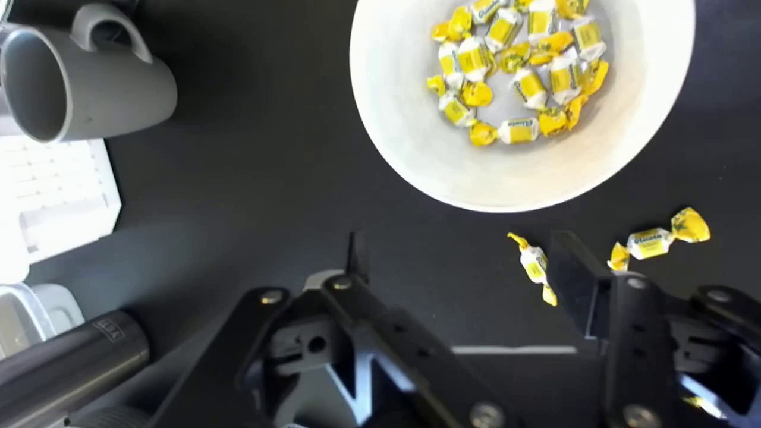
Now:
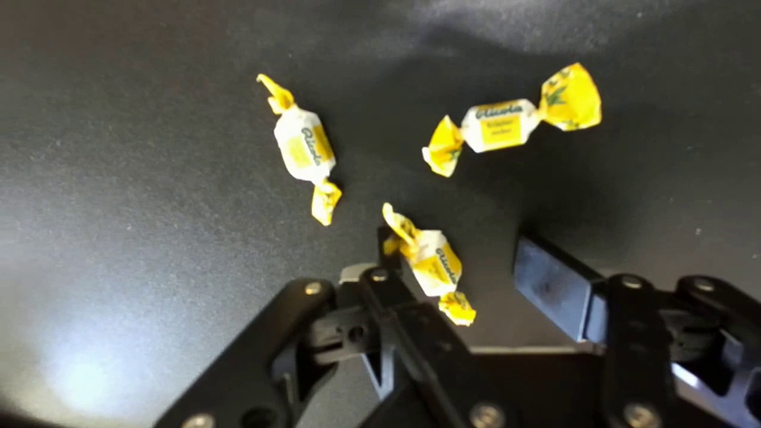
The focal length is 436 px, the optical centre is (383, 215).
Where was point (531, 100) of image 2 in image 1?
[666, 229]
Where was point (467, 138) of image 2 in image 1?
[632, 252]
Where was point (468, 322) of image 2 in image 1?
hidden
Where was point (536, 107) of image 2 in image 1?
[670, 232]
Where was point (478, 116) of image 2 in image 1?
[636, 241]
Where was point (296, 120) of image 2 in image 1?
[531, 253]
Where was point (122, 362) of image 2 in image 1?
hidden
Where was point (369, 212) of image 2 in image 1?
hidden
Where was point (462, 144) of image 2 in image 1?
[629, 255]
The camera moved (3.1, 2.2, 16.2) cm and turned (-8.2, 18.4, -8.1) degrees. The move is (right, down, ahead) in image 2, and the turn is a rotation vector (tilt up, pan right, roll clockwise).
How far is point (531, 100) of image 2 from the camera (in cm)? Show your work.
Match in image 1: (666, 229)
Lens distortion: small
Corrected for the turn = (666, 229) rotated by (8.2, -18.4, 8.1) degrees = (497, 194)
Shift in y = 194 − 100 = 94 px
Pixels from centre = 194 − 215 = -21 px
Depth = (focal length × move down − pixels from centre × move ahead) / shift = (436 × 2.2 − (-21) × 16.2) / 94 = (959.2 − (-340.2)) / 94 = 1299.4 / 94 = 13.8 cm
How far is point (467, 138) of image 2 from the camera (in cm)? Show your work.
Match in image 1: (632, 252)
Lens distortion: small
Corrected for the turn = (632, 252) rotated by (8.2, -18.4, 8.1) degrees = (467, 210)
Shift in y = 210 − 138 = 72 px
Pixels from centre = 210 − 215 = -5 px
Depth = (focal length × move down − pixels from centre × move ahead) / shift = (436 × 2.2 − (-5) × 16.2) / 72 = (959.2 − (-81)) / 72 = 1040.2 / 72 = 14.4 cm
